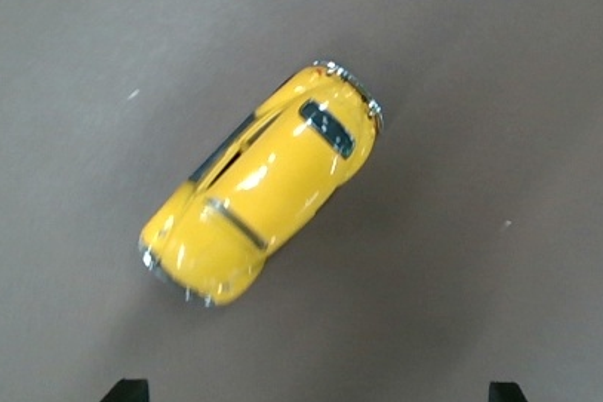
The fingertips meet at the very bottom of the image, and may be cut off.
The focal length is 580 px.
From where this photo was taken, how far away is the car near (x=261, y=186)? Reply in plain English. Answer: I'd say 206 mm.
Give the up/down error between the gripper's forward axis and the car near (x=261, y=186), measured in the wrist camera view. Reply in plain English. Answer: That's 55 mm up, gripper frame.
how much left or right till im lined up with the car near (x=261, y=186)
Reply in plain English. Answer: I'd say 24 mm left.
